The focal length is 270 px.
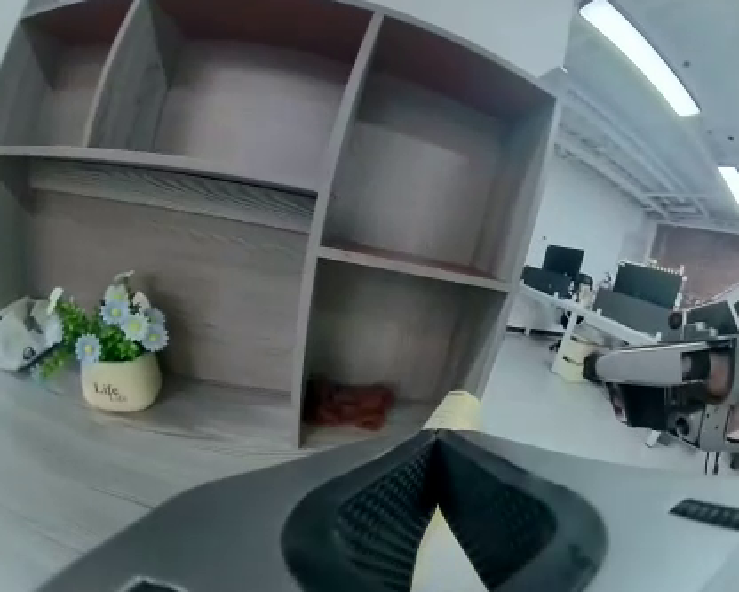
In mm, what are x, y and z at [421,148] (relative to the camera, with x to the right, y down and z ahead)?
(76, -240, 396)

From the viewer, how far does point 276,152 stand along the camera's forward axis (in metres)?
0.387

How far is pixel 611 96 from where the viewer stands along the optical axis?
5.070 feet

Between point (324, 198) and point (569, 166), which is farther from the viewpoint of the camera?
point (569, 166)

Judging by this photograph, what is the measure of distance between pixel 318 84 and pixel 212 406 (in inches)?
20.86

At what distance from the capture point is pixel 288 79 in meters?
0.356

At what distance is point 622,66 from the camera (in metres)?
1.144

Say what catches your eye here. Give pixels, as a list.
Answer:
- book (455, 409)

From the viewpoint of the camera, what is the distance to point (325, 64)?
353 millimetres

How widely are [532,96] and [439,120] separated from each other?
153 millimetres

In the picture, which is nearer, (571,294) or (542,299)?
(571,294)

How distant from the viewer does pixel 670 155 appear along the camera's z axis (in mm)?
1738

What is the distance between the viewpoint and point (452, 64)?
0.927 feet

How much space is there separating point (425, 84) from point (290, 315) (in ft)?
1.419

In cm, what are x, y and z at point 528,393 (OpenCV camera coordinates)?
(138.2, 90.8, 204.4)

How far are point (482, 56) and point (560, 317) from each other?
4302 mm

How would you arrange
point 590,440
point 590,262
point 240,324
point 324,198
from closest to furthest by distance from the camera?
1. point 324,198
2. point 240,324
3. point 590,440
4. point 590,262

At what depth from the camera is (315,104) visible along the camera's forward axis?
37.1 cm
